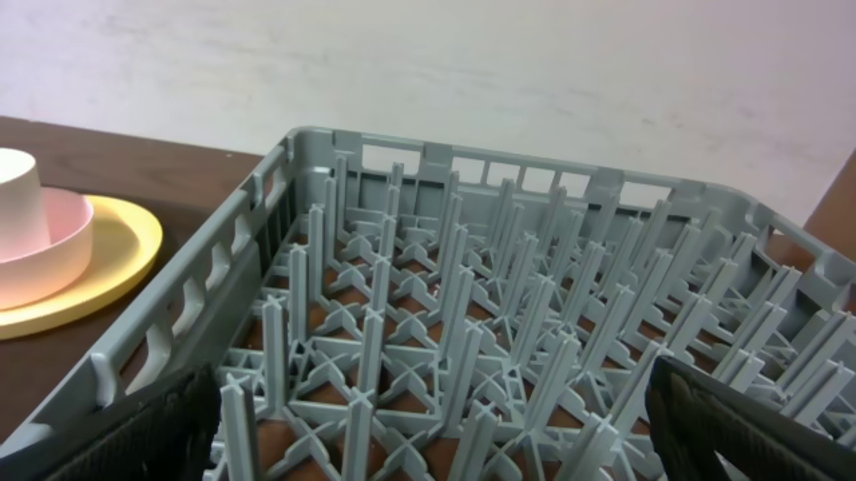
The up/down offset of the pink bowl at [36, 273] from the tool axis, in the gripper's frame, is 2.9 in down.
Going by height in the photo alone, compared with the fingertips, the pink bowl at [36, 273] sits higher.
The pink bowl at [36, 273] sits 13.1 in from the gripper's fingertips.
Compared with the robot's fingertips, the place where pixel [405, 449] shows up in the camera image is lower.
